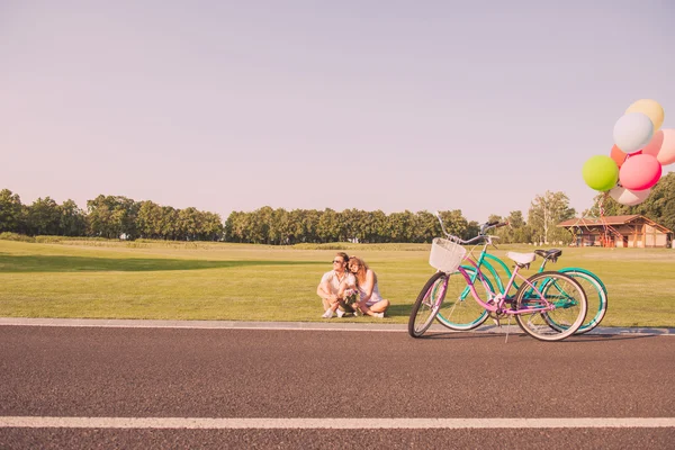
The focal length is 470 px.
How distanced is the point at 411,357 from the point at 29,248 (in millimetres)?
40760

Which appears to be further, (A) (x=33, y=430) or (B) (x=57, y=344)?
(B) (x=57, y=344)

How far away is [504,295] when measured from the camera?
653 cm

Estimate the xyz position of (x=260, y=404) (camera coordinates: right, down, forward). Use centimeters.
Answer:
(-62, 143, 375)

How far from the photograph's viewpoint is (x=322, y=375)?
15.1ft

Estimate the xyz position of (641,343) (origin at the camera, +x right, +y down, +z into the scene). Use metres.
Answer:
(4.18, 1.63, 6.44)

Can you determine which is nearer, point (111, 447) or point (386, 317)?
point (111, 447)

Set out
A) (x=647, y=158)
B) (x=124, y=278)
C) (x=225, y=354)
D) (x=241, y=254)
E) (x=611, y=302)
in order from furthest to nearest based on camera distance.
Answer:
(x=241, y=254)
(x=124, y=278)
(x=611, y=302)
(x=647, y=158)
(x=225, y=354)

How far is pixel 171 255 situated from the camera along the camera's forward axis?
41.9 metres

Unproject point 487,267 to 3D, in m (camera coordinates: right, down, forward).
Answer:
(2.16, 0.61, 6.73)

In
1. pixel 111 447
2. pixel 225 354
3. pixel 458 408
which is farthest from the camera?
pixel 225 354

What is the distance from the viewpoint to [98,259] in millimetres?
31422

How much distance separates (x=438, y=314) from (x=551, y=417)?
3282mm

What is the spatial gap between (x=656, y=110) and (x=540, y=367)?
6.45 metres

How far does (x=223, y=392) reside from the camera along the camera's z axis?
4027 mm

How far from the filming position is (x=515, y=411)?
147 inches

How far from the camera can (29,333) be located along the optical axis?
20.7 feet

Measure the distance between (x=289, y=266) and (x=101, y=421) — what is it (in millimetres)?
24735

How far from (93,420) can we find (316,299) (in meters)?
8.42

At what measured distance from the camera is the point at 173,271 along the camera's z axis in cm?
2198

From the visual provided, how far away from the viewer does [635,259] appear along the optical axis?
143ft

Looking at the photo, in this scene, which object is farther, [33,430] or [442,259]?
[442,259]

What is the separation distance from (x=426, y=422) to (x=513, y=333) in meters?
4.13
